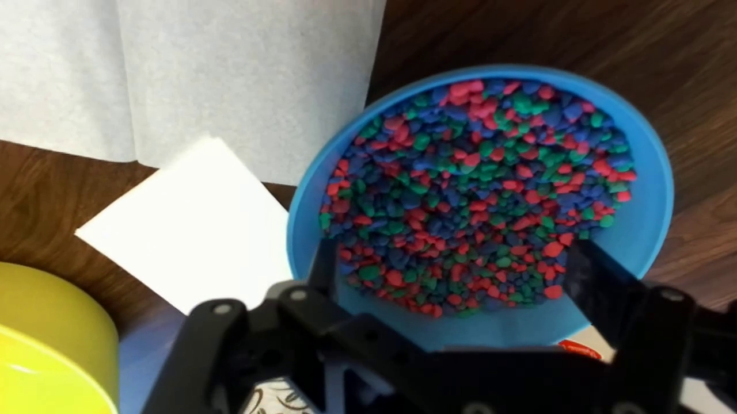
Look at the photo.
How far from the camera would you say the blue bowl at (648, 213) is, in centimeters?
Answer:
Roughly 19.4 cm from the viewpoint.
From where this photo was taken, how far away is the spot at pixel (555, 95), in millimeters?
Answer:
That's 168 mm.
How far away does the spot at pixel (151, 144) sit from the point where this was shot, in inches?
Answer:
9.1 in or so.
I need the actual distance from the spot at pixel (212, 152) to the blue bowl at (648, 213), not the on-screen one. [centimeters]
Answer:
Somewhere around 22.2 cm.
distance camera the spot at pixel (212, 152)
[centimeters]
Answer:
That's 23.6 cm.
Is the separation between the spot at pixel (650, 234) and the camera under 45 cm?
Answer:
Yes
